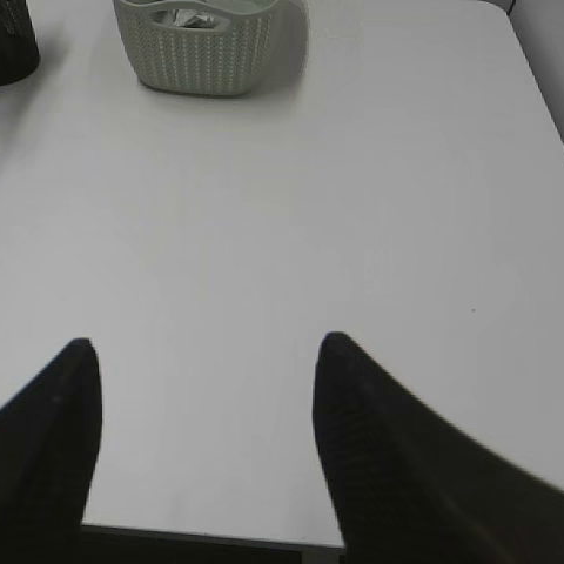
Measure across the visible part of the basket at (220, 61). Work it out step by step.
True size: about 13.2 cm
Edge pixels: (125, 48), (275, 48)
Size in pixels = 275 - 125 = 150 px
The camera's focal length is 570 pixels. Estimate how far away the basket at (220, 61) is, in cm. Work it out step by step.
Depth = focal length * true size / size in pixels = 570 * 13.2 / 150 = 50.2 cm
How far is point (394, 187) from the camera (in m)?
0.46
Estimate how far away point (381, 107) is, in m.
0.52
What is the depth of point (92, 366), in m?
0.11
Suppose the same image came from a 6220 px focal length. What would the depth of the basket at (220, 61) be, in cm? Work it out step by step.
Depth = focal length * true size / size in pixels = 6220 * 13.2 / 150 = 547.4 cm
